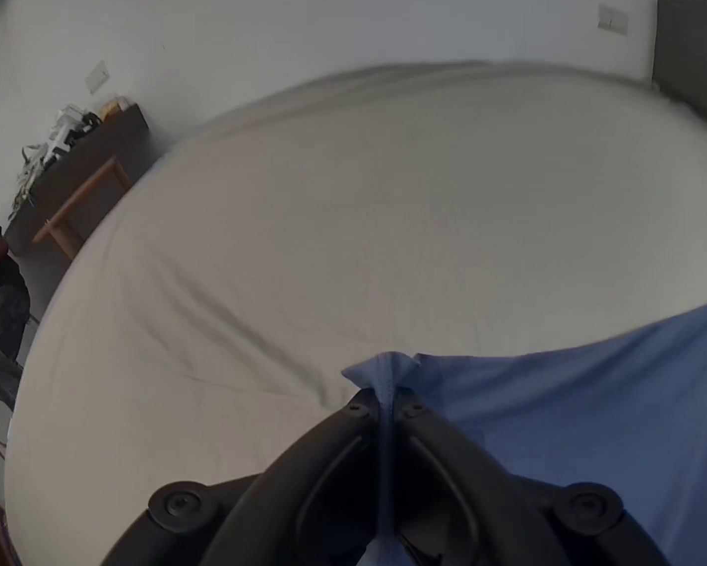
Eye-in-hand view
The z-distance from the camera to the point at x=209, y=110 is 91.9cm.
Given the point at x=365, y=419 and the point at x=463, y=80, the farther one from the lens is the point at x=463, y=80.
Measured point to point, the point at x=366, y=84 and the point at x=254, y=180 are 49.6cm apart.
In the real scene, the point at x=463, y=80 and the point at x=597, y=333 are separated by 72.6cm, point to point.
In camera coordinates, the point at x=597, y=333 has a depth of 15.5cm.
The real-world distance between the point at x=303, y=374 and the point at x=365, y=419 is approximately 12.5cm.
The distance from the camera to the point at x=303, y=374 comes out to 20.3cm.
